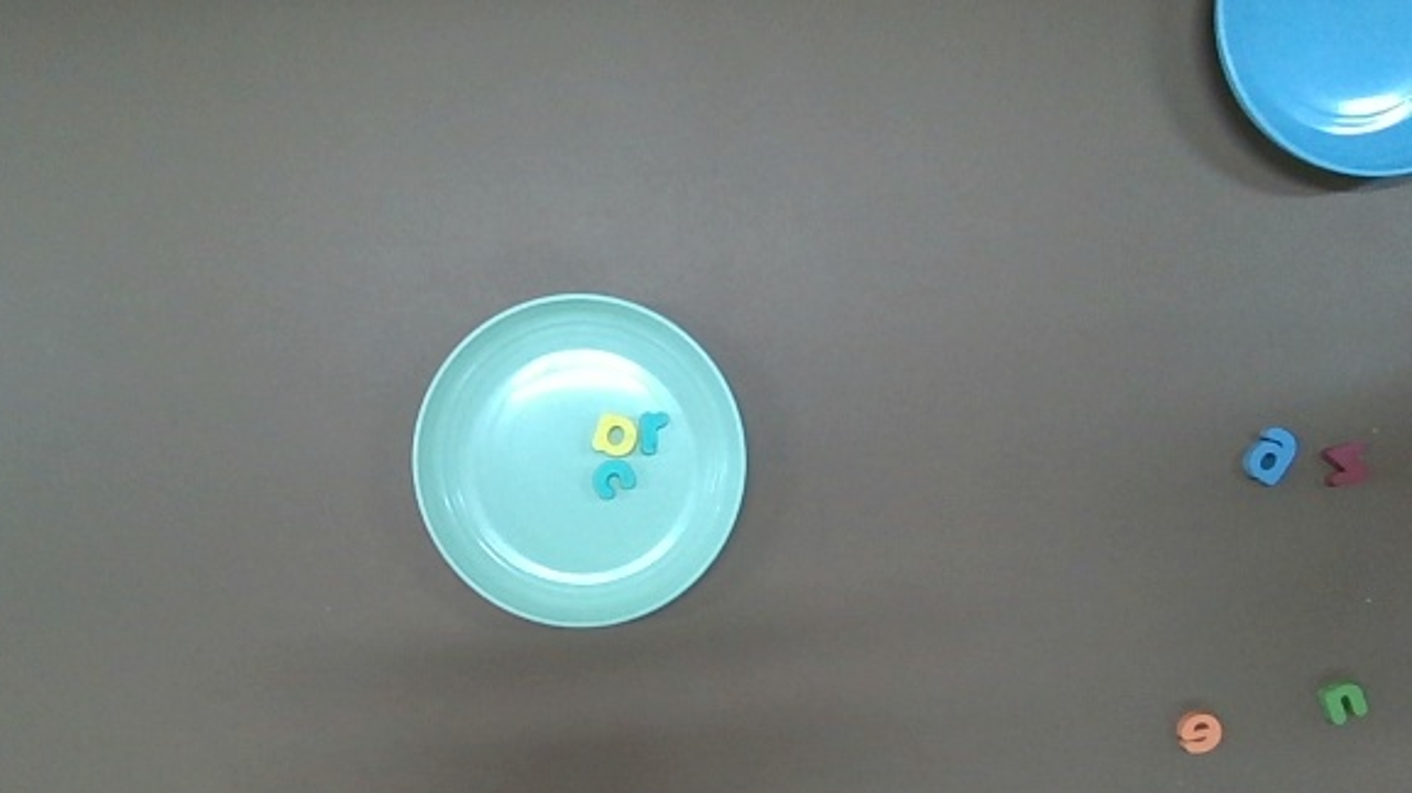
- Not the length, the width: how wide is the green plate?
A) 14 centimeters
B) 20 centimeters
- B
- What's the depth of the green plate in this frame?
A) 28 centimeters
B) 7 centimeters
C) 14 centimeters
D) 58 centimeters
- D
